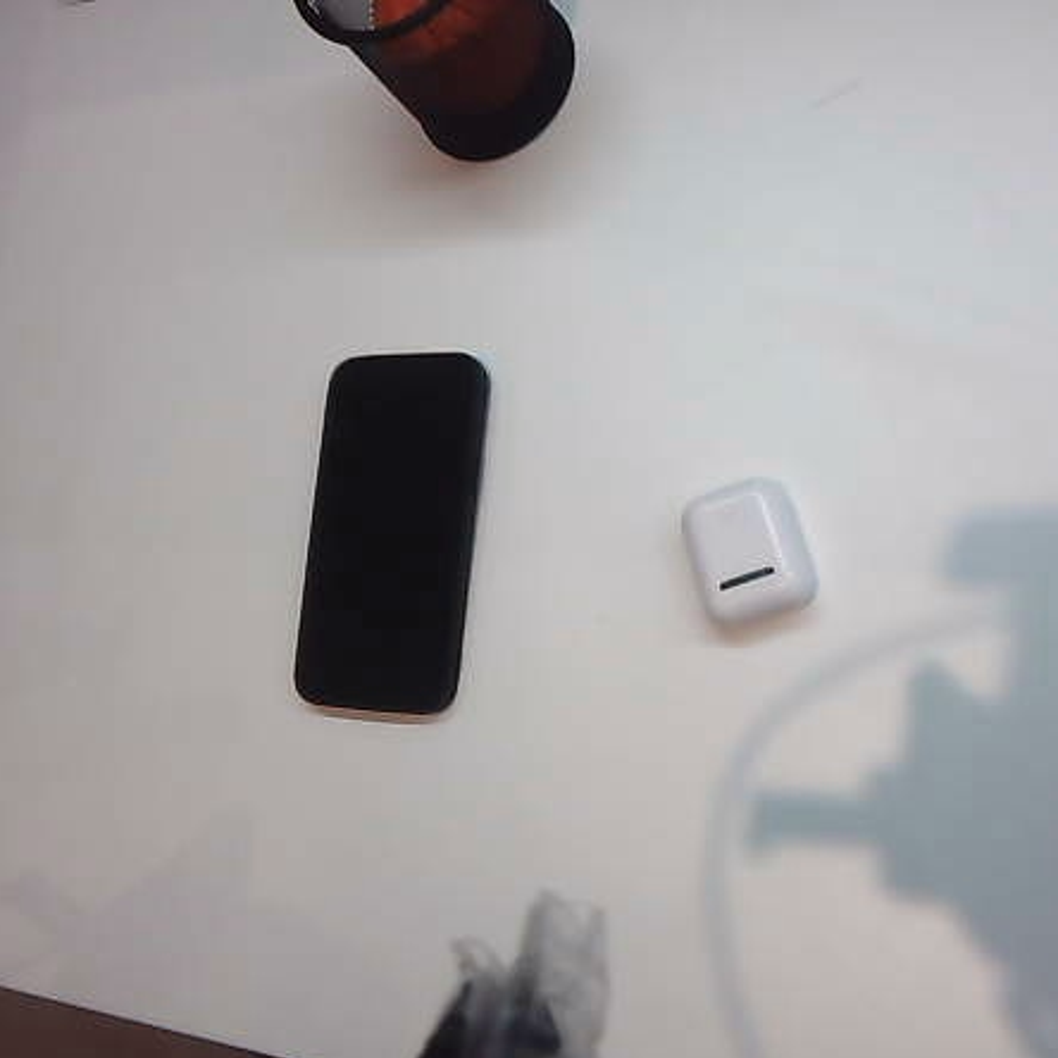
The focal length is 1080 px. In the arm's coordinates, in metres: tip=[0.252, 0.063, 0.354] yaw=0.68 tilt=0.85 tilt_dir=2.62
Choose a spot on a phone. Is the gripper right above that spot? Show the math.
Phone: at (403, 439)
Going straight down, the gripper lands at: (933, 871)
Offset right in the image: about -0.221 m
Offset up in the image: about 0.181 m
Image right, in the arm's axes = (cos(yaw), sin(yaw)) = (cos(0.68), sin(0.68)) = (0.778, 0.629)
Image up, in the arm's axes = (-sin(yaw), cos(yaw)) = (-0.629, 0.778)
Move = offset right * image right + offset up * image up = -0.221 * (0.778, 0.629) + 0.181 * (-0.629, 0.778) = (-0.286, 0.002) m
Goal = tip + move = (0.252, 0.063) + (-0.286, 0.002) = (-0.034, 0.065) m
Length of the move = sqrt((-0.286)^2 + 0.002^2) = 0.286 m
Lined up (within 0.02 m)? 0.286 >= 0.02, so no
